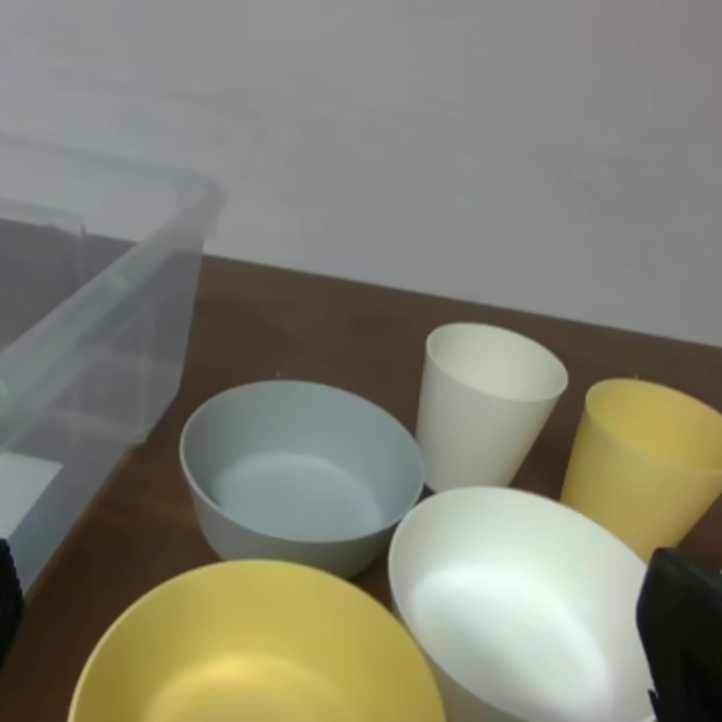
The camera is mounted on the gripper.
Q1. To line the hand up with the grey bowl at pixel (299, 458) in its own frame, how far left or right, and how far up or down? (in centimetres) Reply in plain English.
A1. Aligning the claw with the grey bowl at pixel (299, 458) in gripper coordinates takes 1.3 centimetres left and 14.0 centimetres down.

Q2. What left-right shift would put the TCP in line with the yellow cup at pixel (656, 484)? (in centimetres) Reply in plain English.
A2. From here, 15.4 centimetres right.

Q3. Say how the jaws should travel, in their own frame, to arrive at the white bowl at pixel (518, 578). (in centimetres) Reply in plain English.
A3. Shift 9.7 centimetres right, 16.0 centimetres down and 17.4 centimetres forward.

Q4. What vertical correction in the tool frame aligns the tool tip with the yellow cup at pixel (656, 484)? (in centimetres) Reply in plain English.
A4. It's 10.4 centimetres down in the gripper's frame.

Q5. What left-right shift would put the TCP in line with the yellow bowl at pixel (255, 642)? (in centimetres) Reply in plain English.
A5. From here, 2.6 centimetres left.

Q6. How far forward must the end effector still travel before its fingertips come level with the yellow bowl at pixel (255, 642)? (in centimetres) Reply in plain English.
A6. 11.9 centimetres or so.

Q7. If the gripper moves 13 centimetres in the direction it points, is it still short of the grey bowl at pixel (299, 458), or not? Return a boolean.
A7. True

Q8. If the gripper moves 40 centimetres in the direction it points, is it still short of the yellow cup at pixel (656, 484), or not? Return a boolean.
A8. False

